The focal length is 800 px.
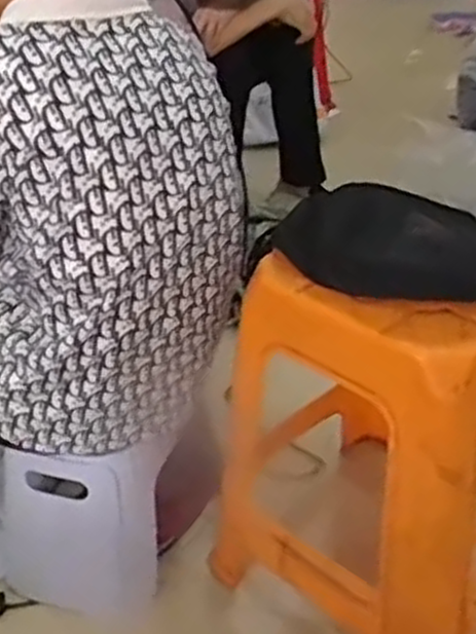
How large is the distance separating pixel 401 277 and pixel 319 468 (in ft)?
1.85

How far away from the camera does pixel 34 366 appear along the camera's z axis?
2.853 feet

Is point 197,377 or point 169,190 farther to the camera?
point 197,377

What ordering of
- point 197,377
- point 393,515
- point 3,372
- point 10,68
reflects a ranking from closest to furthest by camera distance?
1. point 10,68
2. point 393,515
3. point 3,372
4. point 197,377

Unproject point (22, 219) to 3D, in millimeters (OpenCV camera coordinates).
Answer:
(-216, -98, 796)

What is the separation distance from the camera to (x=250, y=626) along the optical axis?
107.0 cm

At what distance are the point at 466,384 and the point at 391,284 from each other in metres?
0.14

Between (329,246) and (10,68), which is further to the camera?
(329,246)

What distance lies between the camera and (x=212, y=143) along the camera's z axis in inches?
33.75

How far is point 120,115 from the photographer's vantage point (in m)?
0.78

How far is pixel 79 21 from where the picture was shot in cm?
77.9

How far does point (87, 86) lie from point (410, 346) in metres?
0.40

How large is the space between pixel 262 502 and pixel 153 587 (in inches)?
10.61

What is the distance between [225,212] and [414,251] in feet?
0.73

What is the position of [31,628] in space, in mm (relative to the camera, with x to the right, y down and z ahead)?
(-267, 401, 1065)

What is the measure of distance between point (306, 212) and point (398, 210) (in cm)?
9.9

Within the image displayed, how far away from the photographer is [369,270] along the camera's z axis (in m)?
0.84

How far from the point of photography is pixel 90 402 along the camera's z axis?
0.93 m

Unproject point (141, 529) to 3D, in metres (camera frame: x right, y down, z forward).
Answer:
(-0.129, 0.282, 1.088)

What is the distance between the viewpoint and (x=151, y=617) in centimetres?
107.4

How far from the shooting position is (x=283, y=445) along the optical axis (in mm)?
1330

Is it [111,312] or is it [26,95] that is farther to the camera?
[111,312]

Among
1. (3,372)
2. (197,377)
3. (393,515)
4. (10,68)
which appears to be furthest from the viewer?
(197,377)
